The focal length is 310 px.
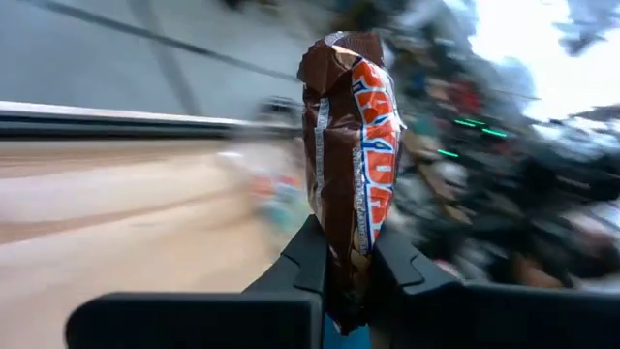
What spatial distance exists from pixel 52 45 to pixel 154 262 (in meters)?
1.57

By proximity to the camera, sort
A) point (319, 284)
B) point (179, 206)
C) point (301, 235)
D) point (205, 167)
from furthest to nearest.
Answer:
point (205, 167)
point (179, 206)
point (301, 235)
point (319, 284)

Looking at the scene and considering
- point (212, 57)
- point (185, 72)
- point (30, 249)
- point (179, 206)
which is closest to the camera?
point (30, 249)

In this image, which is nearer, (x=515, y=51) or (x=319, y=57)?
(x=319, y=57)

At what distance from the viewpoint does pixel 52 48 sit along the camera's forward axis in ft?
4.42

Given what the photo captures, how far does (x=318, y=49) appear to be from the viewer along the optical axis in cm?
8.9

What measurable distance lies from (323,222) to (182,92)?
6.490ft

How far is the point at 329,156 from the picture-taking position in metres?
0.09

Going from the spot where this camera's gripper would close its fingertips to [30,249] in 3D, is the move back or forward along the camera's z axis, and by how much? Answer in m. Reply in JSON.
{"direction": "forward", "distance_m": 0.139}

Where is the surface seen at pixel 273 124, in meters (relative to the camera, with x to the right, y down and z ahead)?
(-0.075, -0.103, 0.619)

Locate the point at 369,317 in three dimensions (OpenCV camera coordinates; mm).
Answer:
(15, 37, 83)

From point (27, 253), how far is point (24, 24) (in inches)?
63.25

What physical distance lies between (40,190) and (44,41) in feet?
4.97

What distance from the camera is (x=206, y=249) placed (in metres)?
0.37

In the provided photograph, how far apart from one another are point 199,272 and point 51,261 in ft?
0.44

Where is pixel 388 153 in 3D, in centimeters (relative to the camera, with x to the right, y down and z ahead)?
(2.1, -0.6, 8.7)

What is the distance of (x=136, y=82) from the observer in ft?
5.25

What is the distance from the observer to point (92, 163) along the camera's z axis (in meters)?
0.32

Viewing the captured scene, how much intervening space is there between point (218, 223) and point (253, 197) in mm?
88

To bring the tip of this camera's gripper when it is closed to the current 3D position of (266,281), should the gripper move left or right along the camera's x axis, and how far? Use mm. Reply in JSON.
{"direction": "left", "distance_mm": 19}

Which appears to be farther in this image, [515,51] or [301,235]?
[515,51]

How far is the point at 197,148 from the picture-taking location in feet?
1.46

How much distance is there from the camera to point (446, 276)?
6.5cm

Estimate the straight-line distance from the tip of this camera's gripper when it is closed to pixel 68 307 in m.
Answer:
0.26

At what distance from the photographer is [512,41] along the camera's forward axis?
3.96m

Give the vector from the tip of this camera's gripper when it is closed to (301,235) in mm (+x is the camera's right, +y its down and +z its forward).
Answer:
(-13, -3, -23)

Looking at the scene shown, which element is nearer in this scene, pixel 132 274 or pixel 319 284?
pixel 319 284
